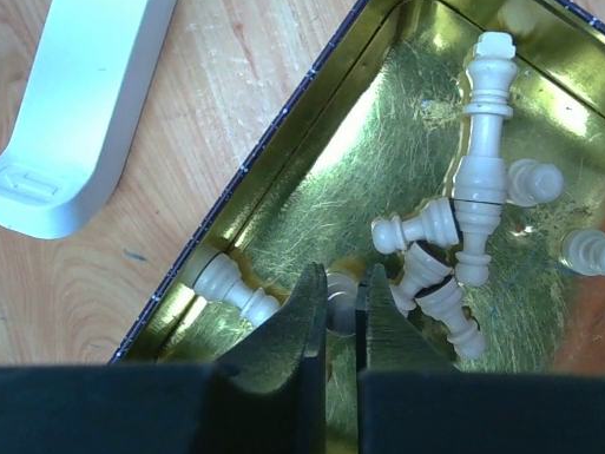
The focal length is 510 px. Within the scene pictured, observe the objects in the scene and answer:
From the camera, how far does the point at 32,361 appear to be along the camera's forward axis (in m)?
0.202

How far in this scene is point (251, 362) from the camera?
0.078 meters

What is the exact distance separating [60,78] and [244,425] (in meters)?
0.159

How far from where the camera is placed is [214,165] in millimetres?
187

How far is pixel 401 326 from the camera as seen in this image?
0.308 ft

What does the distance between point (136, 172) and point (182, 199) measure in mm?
19

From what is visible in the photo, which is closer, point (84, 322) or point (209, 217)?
point (209, 217)

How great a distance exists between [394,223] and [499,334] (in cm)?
5.6

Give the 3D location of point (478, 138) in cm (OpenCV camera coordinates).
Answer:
(5.6, -2.8, 15.5)

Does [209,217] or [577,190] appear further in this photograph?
[577,190]

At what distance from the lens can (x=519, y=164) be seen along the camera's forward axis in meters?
0.158

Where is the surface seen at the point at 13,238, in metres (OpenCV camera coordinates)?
(-0.104, 0.004, 0.199)

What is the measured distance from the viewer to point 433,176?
0.172m

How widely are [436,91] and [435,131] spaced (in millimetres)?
14

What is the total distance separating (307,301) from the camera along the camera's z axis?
11.1 cm

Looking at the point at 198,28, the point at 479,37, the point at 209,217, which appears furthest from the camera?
the point at 198,28

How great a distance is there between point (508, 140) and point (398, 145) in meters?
0.039

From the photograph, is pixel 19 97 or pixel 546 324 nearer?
pixel 546 324

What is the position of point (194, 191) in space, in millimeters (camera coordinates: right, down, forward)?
(-38, -13, 189)

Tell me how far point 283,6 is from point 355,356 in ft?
0.461

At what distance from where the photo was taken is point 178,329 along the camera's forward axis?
7.40 inches

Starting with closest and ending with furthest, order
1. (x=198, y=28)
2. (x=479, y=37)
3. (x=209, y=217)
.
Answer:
(x=209, y=217) → (x=479, y=37) → (x=198, y=28)

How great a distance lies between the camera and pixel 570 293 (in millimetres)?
168
